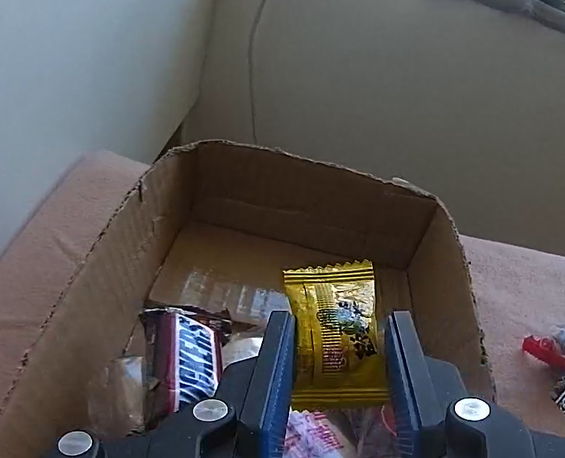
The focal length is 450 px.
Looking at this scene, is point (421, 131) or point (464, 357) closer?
point (464, 357)

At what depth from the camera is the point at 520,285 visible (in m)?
0.312

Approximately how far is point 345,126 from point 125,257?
0.574m

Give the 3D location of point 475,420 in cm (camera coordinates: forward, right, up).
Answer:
(7.1, 3.4, -3.5)

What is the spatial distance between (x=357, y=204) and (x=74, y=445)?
23.2cm

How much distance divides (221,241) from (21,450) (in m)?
0.185

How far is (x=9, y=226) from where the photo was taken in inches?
10.18

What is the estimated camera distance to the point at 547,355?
0.788 feet

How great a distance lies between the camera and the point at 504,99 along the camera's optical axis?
664 millimetres

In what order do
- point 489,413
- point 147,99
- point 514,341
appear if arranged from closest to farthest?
point 489,413 < point 514,341 < point 147,99

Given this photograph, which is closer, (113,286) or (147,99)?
(113,286)

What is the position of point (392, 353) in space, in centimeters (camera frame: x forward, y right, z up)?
(10.1, 2.5, -3.0)

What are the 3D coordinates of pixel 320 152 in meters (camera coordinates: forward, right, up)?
(0.758, 0.063, 0.129)

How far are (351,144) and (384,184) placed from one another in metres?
0.494

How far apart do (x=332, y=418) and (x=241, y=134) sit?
0.641 metres

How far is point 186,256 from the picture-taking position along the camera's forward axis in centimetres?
26.9

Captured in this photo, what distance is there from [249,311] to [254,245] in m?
0.058

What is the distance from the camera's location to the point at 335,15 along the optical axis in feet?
2.039

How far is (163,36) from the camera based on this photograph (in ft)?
1.544

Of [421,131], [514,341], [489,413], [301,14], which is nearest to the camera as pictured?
[489,413]

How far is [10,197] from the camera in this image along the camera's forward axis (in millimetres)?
254

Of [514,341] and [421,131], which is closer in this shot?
[514,341]

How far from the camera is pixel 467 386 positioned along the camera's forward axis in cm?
17.7
